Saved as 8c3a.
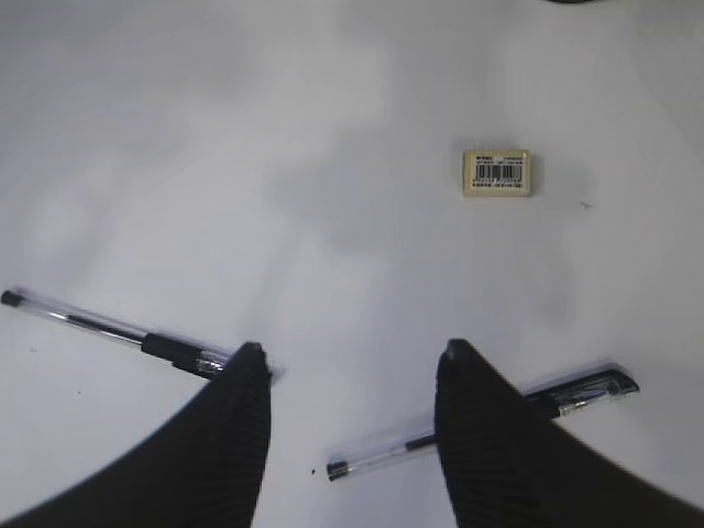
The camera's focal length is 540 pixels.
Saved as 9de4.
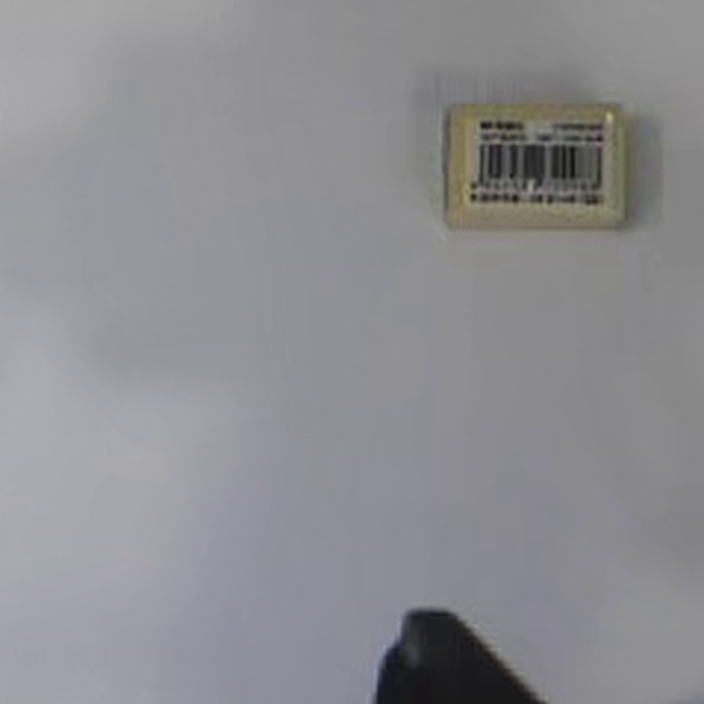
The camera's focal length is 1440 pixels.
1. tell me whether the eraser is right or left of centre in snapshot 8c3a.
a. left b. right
b
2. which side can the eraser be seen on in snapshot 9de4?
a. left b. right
b
